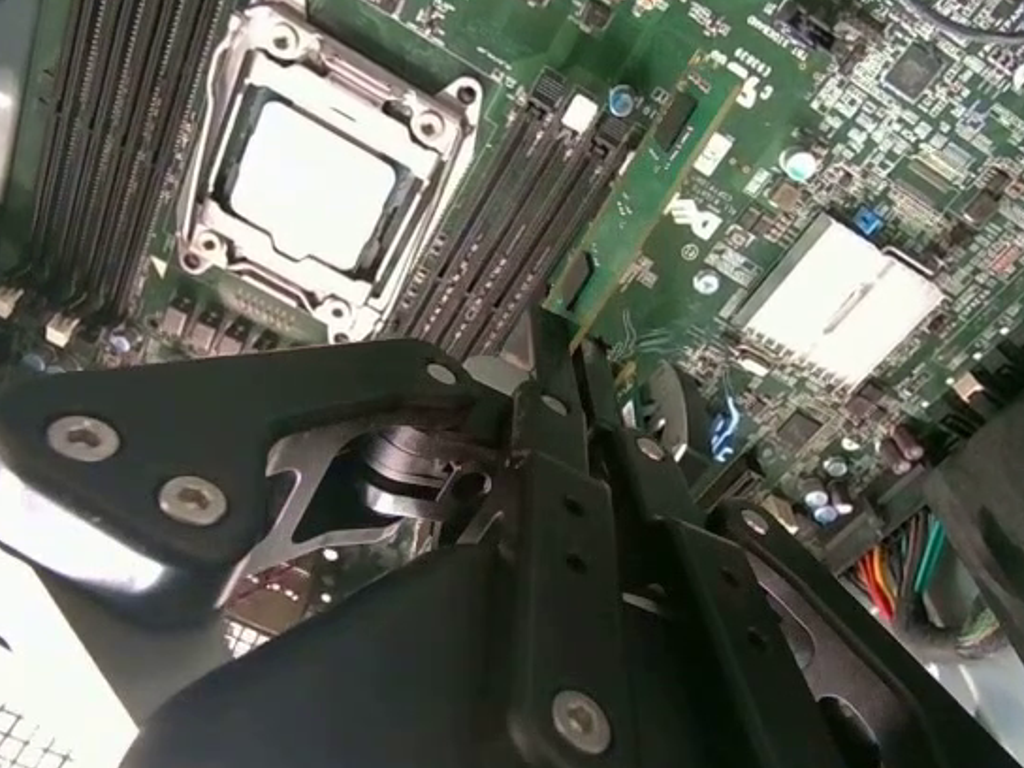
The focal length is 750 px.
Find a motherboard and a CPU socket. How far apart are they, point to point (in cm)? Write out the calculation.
Motherboard: pixel (814, 204), depth ≈ 22.2 cm
CPU socket: pixel (328, 170), depth ≈ 22.3 cm
Gap across the image ≈ 14.6 cm
Depth gap = 22.3 − 22.2 = 0.1 cm
Straight-line distance = √(gap across the image² + depth gap²) = √(14.6² + 0.1²) = 14.6 cm
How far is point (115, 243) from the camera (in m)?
0.251
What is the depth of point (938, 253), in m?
0.225
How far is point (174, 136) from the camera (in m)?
0.228
